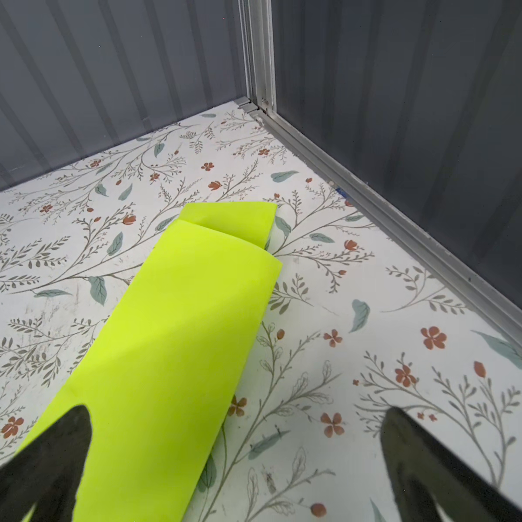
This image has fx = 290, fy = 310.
**Should the TCP slide left or right to align with the lime-green paper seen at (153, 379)?
[1] left
[2] right**
[1] left

**please estimate depth for the lime-green paper
[1] 21cm
[2] 32cm
[3] 14cm**
[1] 21cm

